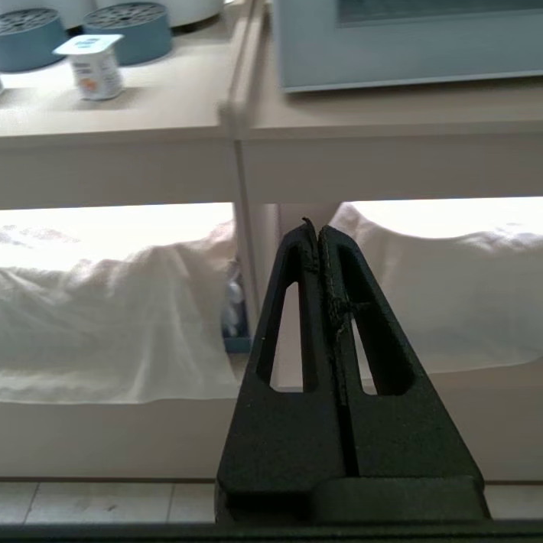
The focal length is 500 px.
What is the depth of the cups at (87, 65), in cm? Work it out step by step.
Physical span ≈ 7.3 cm
Edges: (87, 34), (88, 100)
Span in pixels = √((88 − 87)² + (100 − 34)²) = 66 px
Depth = focal length × physical span ÷ span in pixels = 500 × 7.3 ÷ 66 = 55.3 cm
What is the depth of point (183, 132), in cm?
54.3
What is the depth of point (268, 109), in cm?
56.5
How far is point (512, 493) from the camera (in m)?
1.100
